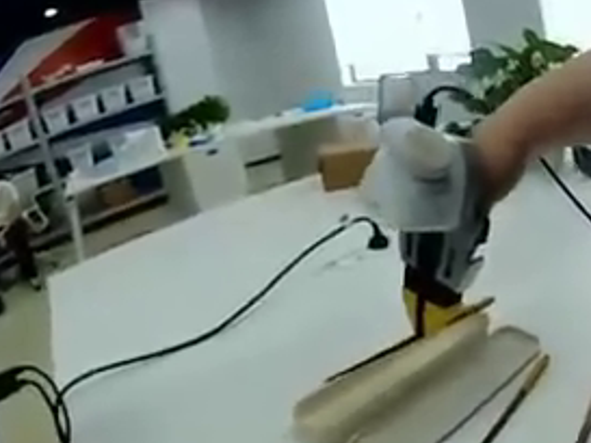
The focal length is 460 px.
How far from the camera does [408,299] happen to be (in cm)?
40.2

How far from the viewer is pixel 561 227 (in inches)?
27.83

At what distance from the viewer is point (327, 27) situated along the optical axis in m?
4.50

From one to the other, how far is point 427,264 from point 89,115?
214.17 inches

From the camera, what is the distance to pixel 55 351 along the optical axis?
0.64m

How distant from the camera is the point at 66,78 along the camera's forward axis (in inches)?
191.80

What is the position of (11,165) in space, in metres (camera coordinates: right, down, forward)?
(-3.297, -0.869, 4.693)

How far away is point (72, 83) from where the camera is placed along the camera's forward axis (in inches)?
193.86

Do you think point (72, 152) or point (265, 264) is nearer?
point (265, 264)

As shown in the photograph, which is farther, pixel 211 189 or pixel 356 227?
pixel 211 189

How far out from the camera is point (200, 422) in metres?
0.42

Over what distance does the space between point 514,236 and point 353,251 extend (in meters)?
0.27

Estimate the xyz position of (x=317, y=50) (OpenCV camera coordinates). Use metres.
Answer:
(0.230, -1.889, 4.771)

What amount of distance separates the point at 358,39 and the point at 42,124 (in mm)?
3614

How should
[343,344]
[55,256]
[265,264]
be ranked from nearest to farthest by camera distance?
[343,344]
[265,264]
[55,256]

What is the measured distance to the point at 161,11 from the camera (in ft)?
17.12

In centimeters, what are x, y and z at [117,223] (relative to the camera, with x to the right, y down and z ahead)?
(-186.9, -4.4, 463.7)

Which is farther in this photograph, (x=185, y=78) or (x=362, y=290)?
(x=185, y=78)

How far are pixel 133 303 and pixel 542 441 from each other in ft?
2.15

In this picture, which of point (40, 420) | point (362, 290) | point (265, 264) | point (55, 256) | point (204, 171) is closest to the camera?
point (362, 290)

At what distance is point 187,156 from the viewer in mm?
3012

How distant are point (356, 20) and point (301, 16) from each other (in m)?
0.95

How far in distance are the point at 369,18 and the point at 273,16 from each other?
171.4cm
